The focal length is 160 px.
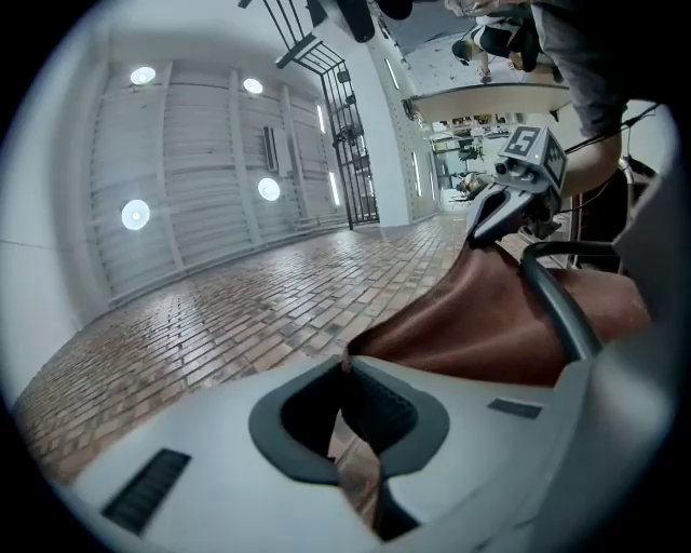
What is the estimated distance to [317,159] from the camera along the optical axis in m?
5.256

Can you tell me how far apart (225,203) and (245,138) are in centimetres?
199.0

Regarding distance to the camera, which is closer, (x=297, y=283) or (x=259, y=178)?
(x=297, y=283)

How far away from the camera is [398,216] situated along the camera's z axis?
3268 millimetres

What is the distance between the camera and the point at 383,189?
10.635 ft

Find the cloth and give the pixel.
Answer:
(486, 323)

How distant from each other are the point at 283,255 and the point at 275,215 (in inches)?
119.51

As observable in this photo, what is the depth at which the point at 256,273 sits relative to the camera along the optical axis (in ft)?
4.315

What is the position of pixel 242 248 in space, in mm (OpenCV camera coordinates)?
(-2541, -601, 3628)

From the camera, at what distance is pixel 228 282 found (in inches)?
47.55

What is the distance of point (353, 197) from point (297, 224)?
2.066 meters

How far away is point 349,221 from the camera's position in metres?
4.141

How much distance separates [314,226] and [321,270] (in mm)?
4759

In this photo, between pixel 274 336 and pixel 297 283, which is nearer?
pixel 274 336

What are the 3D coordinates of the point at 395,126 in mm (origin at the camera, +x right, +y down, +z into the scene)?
(1088, -3160, 2732)

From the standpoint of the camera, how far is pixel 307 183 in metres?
5.042

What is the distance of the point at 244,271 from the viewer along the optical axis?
1515 millimetres

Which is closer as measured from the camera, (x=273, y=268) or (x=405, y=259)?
(x=405, y=259)
